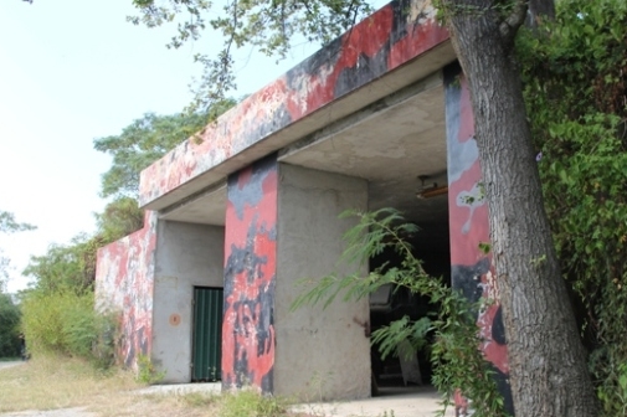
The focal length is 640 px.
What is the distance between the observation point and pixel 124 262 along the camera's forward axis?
1256cm

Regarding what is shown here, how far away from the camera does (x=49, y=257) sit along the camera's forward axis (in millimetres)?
20599

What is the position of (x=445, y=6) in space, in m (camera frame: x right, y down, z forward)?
(0.73, -1.12, 3.53)

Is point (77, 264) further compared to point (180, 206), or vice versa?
point (77, 264)

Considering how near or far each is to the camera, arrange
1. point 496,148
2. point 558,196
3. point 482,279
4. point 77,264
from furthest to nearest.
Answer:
point 77,264
point 482,279
point 558,196
point 496,148

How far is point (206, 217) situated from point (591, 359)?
8128 mm

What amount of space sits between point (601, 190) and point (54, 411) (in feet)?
22.8

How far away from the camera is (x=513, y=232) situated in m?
3.08

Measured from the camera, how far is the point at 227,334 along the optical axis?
8.05 metres

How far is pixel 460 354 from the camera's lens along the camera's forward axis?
321 centimetres

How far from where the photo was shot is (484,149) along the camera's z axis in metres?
3.28

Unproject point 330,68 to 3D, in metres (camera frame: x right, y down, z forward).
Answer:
(0.17, -1.34, 6.18)

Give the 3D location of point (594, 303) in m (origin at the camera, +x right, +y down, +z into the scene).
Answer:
(1.77, 0.60, 3.95)

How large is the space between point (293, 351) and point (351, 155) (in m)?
2.28

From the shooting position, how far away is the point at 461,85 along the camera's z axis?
16.5 feet

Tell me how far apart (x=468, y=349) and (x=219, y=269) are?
28.6ft

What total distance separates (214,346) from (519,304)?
8968 millimetres

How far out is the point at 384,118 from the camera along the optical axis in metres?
6.11

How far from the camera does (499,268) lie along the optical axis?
311cm

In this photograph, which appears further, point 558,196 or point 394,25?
point 394,25

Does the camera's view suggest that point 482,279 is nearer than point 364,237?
No

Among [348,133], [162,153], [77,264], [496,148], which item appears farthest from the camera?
[162,153]

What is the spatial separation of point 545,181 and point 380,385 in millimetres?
6296
